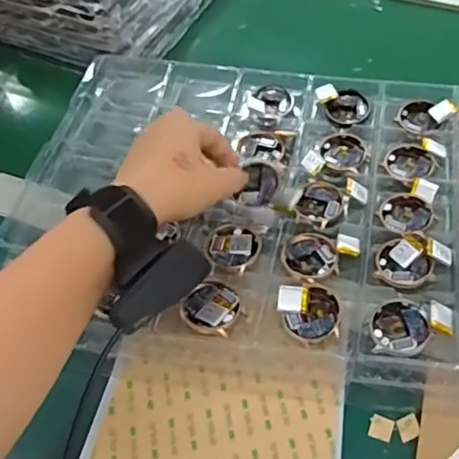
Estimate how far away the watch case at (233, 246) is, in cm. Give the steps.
Endpoints: (208, 235), (256, 259)
Physical size ≈ 4.3 cm
Size in pixels = √((256 - 208)² + (259 - 235)²) = 54 px
Focal length ≈ 580 px
Distance = focal length × physical size / size in pixels = 580 × 4.3 / 54 = 46.2 cm
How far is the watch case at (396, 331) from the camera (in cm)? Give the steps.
Endpoints: (369, 329), (430, 329)
Physical size ≈ 4.4 cm
Size in pixels = 430 - 369 = 61 px
Distance = focal length × physical size / size in pixels = 580 × 4.4 / 61 = 41.8 cm
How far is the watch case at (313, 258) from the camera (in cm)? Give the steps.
Endpoints: (280, 258), (338, 258)
Physical size ≈ 4.6 cm
Size in pixels = 338 - 280 = 58 px
Distance = focal length × physical size / size in pixels = 580 × 4.6 / 58 = 46.0 cm
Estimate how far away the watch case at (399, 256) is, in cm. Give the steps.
Endpoints: (374, 261), (435, 261)
Physical size ≈ 4.8 cm
Size in pixels = 435 - 374 = 61 px
Distance = focal length × physical size / size in pixels = 580 × 4.8 / 61 = 45.6 cm
